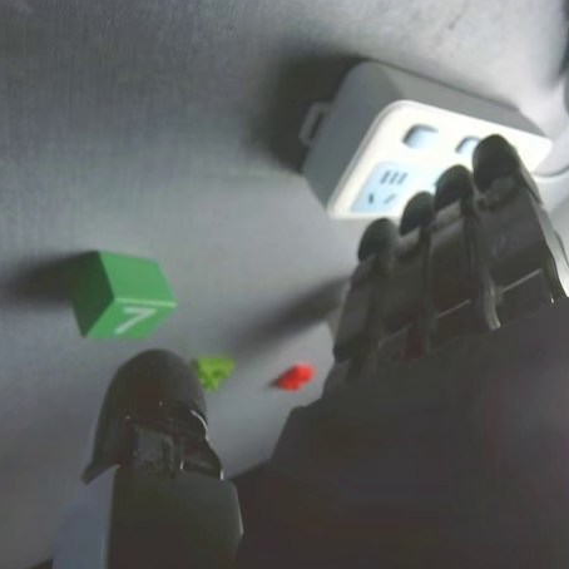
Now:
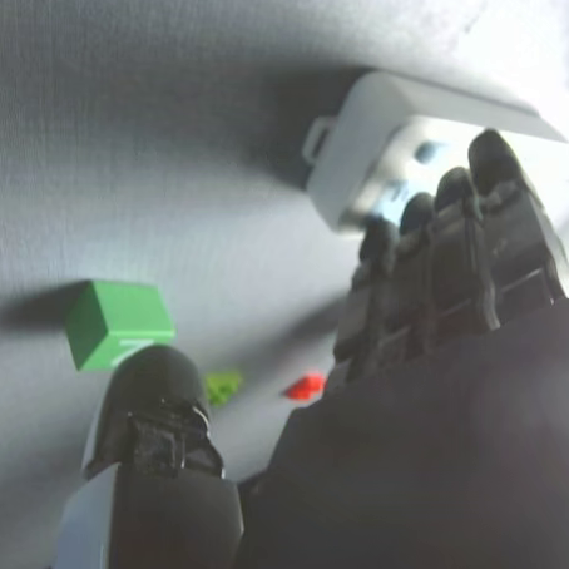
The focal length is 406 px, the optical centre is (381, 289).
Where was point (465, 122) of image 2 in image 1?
[451, 113]
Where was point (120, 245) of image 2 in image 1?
[128, 217]
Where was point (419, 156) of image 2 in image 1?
[409, 142]
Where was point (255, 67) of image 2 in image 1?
[259, 51]
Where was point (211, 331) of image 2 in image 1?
[207, 311]
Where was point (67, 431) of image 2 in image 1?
[63, 409]
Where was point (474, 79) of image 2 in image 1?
[458, 73]
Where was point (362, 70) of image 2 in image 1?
[356, 60]
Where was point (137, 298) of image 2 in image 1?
[141, 270]
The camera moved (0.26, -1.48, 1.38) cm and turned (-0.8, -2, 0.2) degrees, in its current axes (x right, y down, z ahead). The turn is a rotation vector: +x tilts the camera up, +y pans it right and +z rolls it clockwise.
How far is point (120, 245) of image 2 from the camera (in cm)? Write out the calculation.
In image 1: (128, 217)
Lens distortion: small
With the camera's turn undone = (128, 217) rotated by (0.8, 2, -0.2) degrees = (146, 214)
Parallax in y = 214 - 245 = -31 px
Pixels from centre = 214 - 289 = -75 px
Depth = (focal length * move down - pixels from centre * move ahead) / parallax = (406 * (-1.48) - (-75) * 1.38) / (-31) = (-600.88 - (-103.5)) / (-31) = -497.38 / (-31) = 16.0 cm
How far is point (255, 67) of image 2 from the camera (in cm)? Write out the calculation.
In image 1: (259, 51)
Lens distortion: small
With the camera's turn undone = (259, 51) rotated by (0.8, 2, -0.2) degrees = (273, 46)
Parallax in y = 46 - 67 = -21 px
Pixels from centre = 46 - 289 = -243 px
Depth = (focal length * move down - pixels from centre * move ahead) / parallax = (406 * (-1.48) - (-243) * 1.38) / (-21) = (-600.88 - (-335.34)) / (-21) = -265.54 / (-21) = 12.6 cm
